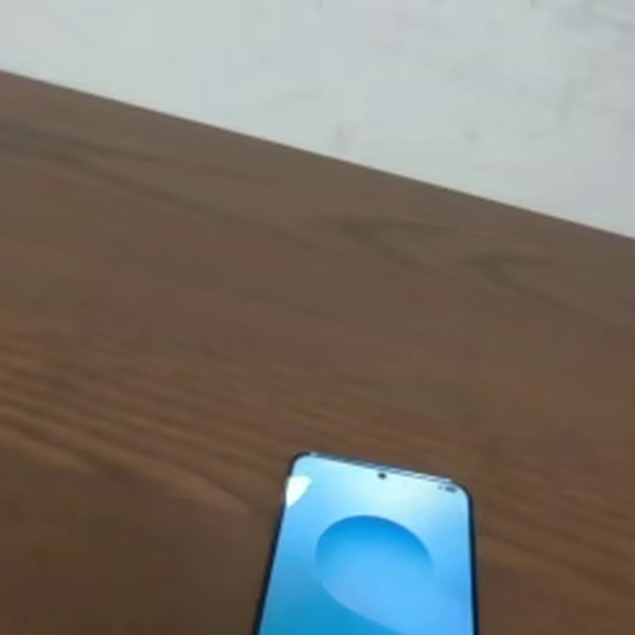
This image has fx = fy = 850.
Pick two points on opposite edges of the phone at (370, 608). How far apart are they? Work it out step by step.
Real span ≈ 7.4 cm
Edges: (261, 608), (474, 608)
Apparent span = 474 - 261 = 213 px
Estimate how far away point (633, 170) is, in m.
0.59
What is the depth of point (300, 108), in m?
0.59
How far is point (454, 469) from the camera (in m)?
0.36
